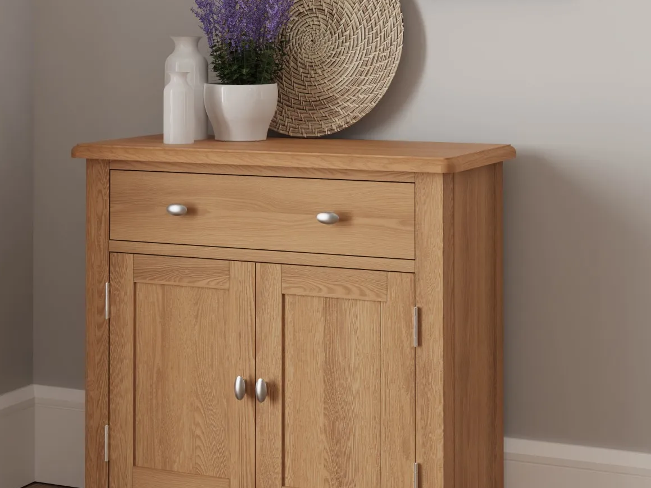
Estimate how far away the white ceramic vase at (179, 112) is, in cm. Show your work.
Endpoints: (179, 71), (179, 144)
Real span ≈ 15.5 cm
Span in pixels = 144 - 71 = 73 px
Focal length ≈ 1160 px
Depth = focal length * real span / span in pixels = 1160 * 15.5 / 73 = 246.3 cm
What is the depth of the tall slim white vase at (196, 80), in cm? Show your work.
Endpoints: (194, 36), (194, 139)
Real span ≈ 22.9 cm
Span in pixels = 139 - 36 = 103 px
Depth = focal length * real span / span in pixels = 1160 * 22.9 / 103 = 257.9 cm
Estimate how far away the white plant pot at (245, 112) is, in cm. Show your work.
Endpoints: (204, 106), (276, 106)
Real span ≈ 15.6 cm
Span in pixels = 276 - 204 = 72 px
Depth = focal length * real span / span in pixels = 1160 * 15.6 / 72 = 251.3 cm
